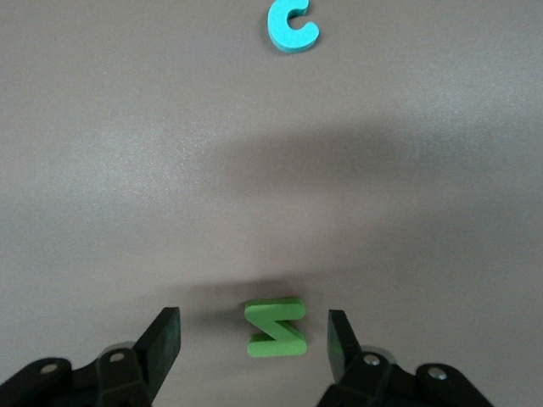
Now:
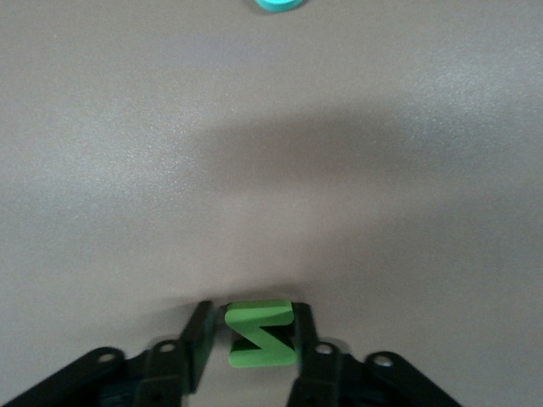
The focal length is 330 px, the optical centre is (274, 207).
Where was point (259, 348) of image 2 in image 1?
[274, 339]
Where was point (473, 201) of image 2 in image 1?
[460, 212]
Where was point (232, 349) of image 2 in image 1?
[251, 341]
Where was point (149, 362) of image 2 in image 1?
on the gripper
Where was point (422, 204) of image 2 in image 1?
[416, 215]
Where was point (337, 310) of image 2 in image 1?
[341, 307]
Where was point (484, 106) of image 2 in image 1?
[467, 131]
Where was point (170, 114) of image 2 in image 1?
[201, 138]
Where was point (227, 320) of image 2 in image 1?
[247, 316]
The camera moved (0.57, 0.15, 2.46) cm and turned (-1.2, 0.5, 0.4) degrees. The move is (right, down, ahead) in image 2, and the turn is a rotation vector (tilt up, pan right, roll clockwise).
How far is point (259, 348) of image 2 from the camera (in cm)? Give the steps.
Match in image 1: (274, 339)
Lens distortion: small
With the camera's turn undone = (274, 339) rotated by (1.2, -0.5, -0.4) degrees = (272, 331)
Parallax in y = 331 − 348 = -17 px
Pixels from centre = 331 − 207 = 124 px
Depth = (focal length × move down − pixels from centre × move ahead) / parallax = (330 × 0.15 − 124 × 2.46) / (-17) = (49.5 − 305.04) / (-17) = -255.54 / (-17) = 15.0 cm
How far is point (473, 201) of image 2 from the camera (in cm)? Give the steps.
Match in image 1: (460, 212)
Lens distortion: small
With the camera's turn undone = (460, 212) rotated by (1.2, -0.5, -0.4) degrees = (456, 204)
Parallax in x = 456 − 473 = -17 px
Pixels from centre = 456 − 274 = 182 px
Depth = (focal length × move right − pixels from centre × move ahead) / parallax = (330 × 0.57 − 182 × 2.46) / (-17) = (188.1 − 447.72) / (-17) = -259.62 / (-17) = 15.3 cm
